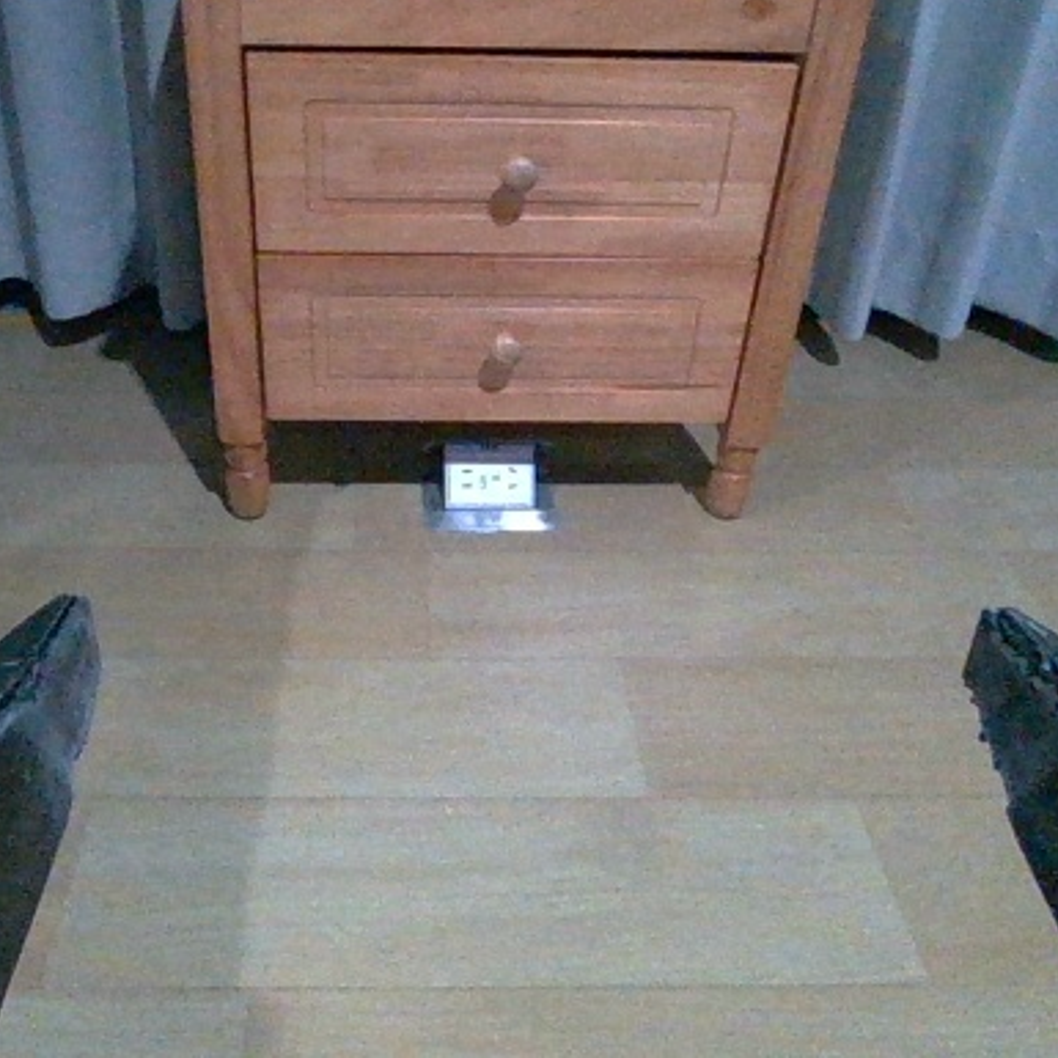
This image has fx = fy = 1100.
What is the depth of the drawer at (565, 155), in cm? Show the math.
True span ≈ 37.1 cm
Opposite edges: (252, 150), (779, 160)
Apparent span = √((779 − 252)² + (160 − 150)²) = 527 px
Depth = focal length × true span ÷ apparent span = 1100 × 37.1 ÷ 527 = 77.4 cm
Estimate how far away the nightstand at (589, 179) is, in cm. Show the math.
True span ≈ 44.3 cm
Opposite edges: (199, 179), (828, 179)
Apparent span = 828 − 199 = 629 px
Depth = focal length × true span ÷ apparent span = 1100 × 44.3 ÷ 629 = 77.5 cm
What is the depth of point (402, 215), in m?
0.787
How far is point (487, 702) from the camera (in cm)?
77.6
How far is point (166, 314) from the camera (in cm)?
113.8
